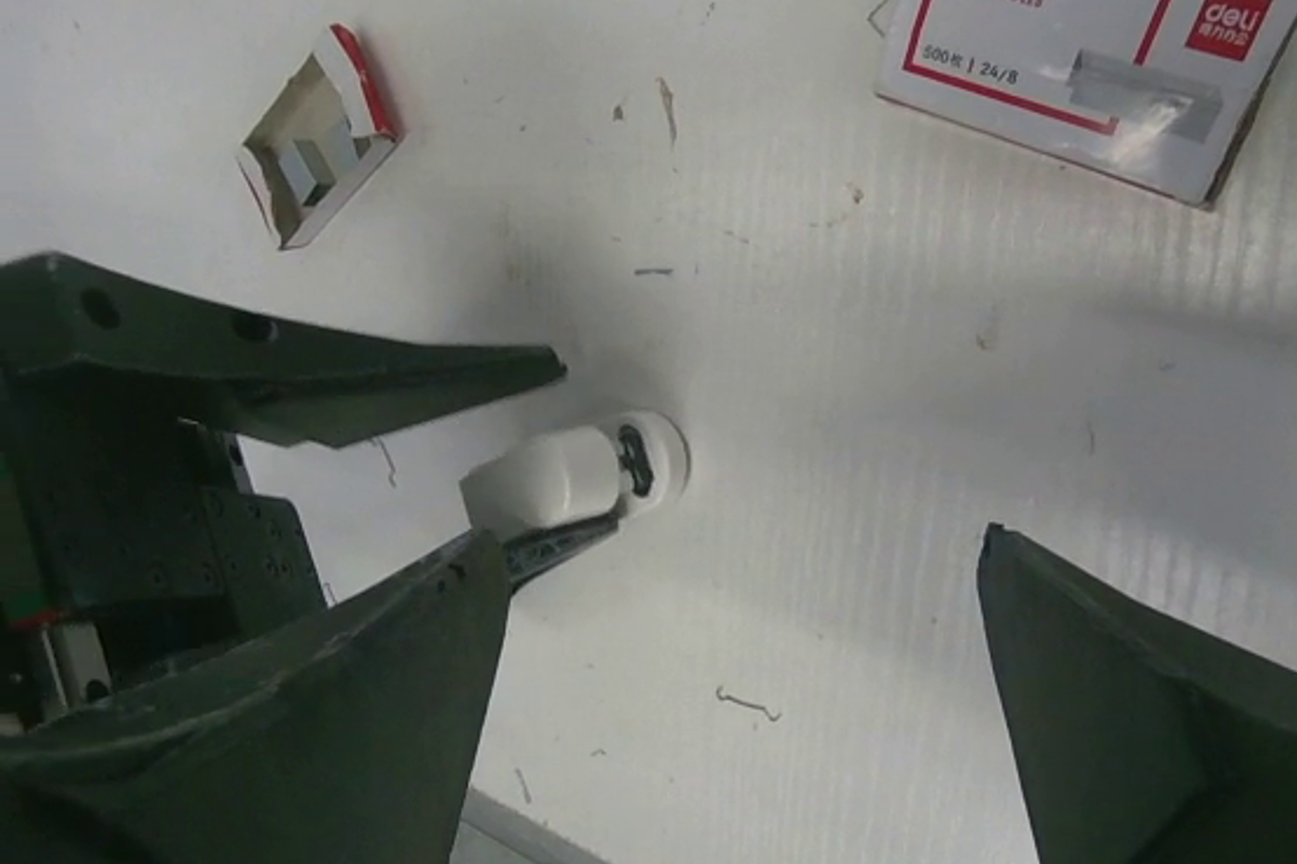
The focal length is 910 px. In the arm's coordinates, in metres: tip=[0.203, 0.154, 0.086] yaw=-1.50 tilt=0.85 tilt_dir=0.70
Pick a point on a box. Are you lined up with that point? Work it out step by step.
Box: at (1110, 48)
Where the gripper would land if lowered straight down: (919, 459)
Gap right in the image: about 0.038 m
Gap up in the image: about 0.082 m
Image right, in the arm's axes = (cos(yaw), sin(yaw)) = (cos(-1.50), sin(-1.50)) = (0.071, -0.997)
Image up, in the arm's axes = (-sin(yaw), cos(yaw)) = (0.997, 0.071)
Move = gap right * image right + gap up * image up = 0.038 * (0.071, -0.997) + 0.082 * (0.997, 0.071) = (0.084, -0.032) m
Target = tip + move = (0.203, 0.154) + (0.084, -0.032) = (0.287, 0.122) m
Length of the move = sqrt(0.084^2 + (-0.032)^2) = 0.090 m
Lined up (within 0.02 m)? 0.090 >= 0.02, so no
